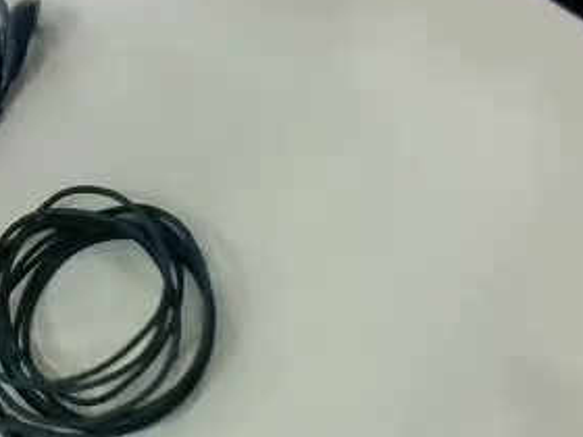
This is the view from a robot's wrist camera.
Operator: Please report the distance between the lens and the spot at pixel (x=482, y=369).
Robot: 38.5 centimeters
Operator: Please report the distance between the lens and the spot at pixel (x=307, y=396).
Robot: 39.1 centimeters
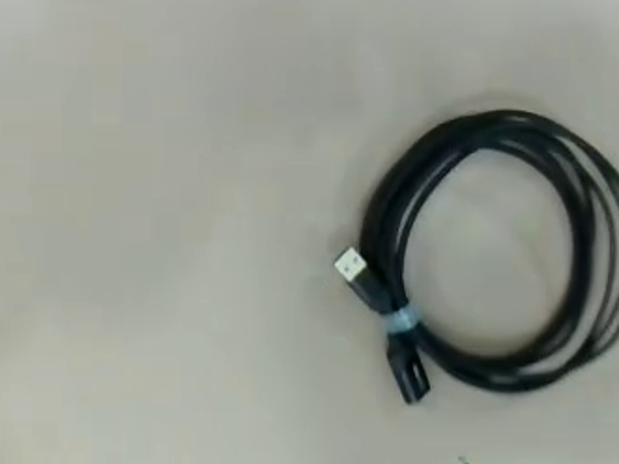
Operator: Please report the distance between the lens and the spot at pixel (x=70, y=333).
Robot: 31.6 centimeters
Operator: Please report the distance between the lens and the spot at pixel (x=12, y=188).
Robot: 30.7 centimeters
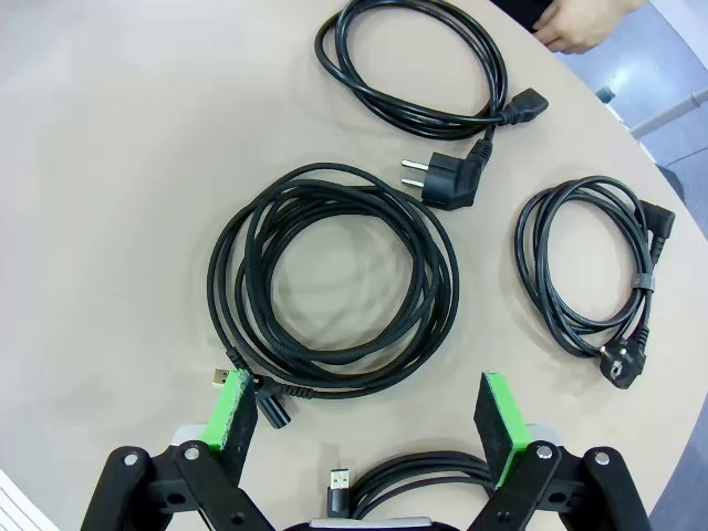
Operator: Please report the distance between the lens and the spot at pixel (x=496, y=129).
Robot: 29.3 centimeters
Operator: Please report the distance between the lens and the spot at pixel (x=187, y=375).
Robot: 23.3 centimeters
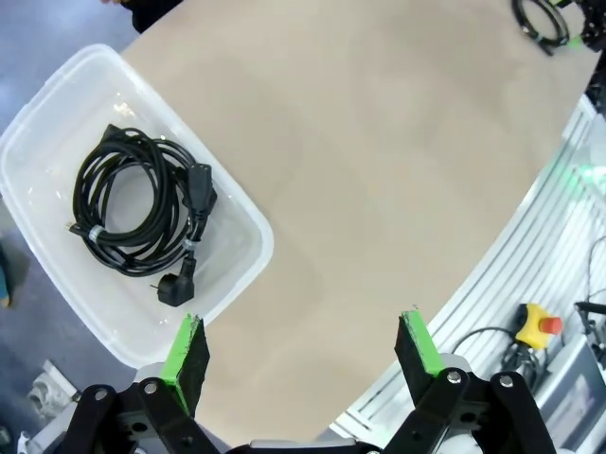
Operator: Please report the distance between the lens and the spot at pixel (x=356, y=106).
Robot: 44.5 centimeters
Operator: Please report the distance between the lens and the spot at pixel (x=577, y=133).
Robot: 65.7 centimeters
